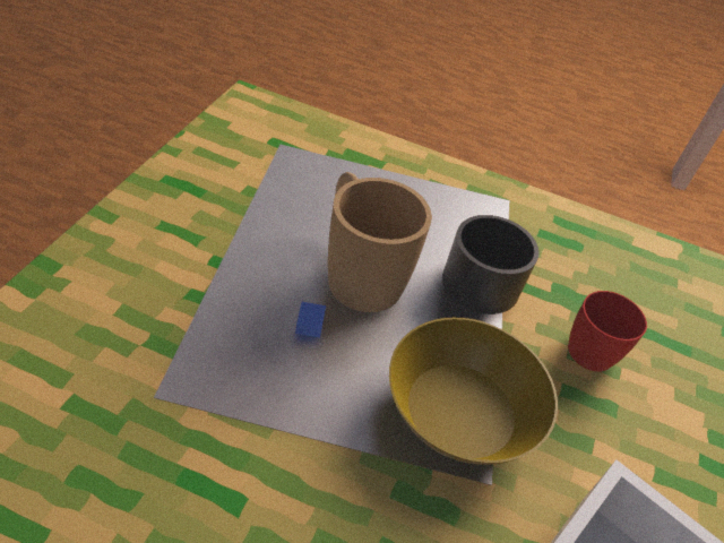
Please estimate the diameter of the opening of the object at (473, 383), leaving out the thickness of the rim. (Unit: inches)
5

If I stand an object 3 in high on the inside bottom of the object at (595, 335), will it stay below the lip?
No

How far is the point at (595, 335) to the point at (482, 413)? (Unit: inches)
5

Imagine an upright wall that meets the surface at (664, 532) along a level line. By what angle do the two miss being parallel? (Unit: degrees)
0

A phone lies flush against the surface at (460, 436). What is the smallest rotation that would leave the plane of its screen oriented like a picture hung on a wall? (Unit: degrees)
90

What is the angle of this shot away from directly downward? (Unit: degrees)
45

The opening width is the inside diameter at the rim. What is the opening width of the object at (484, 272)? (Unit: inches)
3

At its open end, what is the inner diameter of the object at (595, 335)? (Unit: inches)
2

